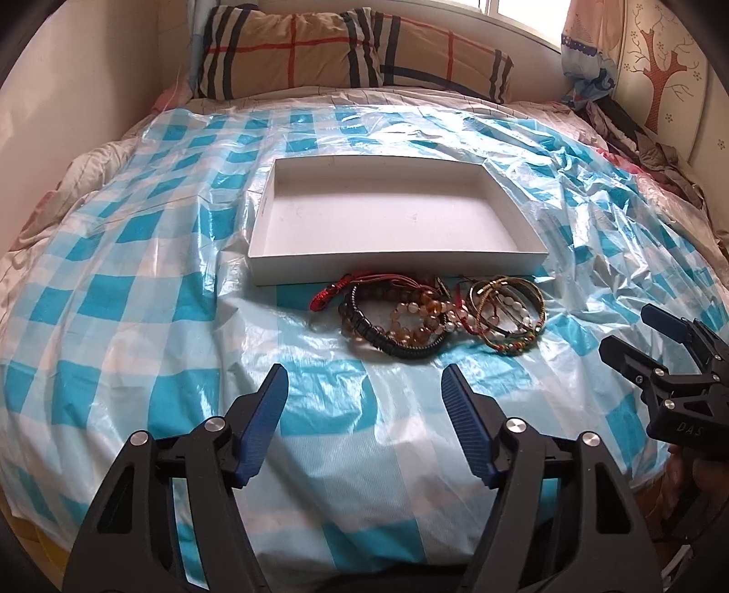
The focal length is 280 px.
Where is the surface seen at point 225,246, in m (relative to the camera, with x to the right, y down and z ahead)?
(-0.139, -0.052, 0.260)

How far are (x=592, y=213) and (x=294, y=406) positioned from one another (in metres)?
0.50

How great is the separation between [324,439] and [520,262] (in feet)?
0.80

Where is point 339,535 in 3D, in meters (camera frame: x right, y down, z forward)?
(-0.012, 0.120, 0.103)

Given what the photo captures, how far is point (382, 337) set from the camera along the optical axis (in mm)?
189

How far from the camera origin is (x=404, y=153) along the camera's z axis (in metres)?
0.43

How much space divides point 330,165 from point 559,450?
362 mm

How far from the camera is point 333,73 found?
0.70 metres

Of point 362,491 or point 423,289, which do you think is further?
point 423,289

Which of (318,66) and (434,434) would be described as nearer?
(434,434)

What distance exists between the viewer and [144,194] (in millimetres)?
321

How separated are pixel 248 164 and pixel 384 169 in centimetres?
23.5

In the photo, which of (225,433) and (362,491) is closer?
(225,433)

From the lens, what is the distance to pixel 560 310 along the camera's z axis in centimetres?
23.5

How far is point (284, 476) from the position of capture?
0.393 feet

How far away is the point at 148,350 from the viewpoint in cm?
17.5

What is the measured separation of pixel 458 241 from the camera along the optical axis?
0.955 feet

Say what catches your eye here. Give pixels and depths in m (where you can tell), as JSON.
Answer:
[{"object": "dark beaded bracelet", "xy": [392, 342]}, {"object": "shallow white box", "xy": [396, 262], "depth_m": 0.232}, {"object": "blue-and-white checked plastic sheet", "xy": [136, 319], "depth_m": 0.191}]
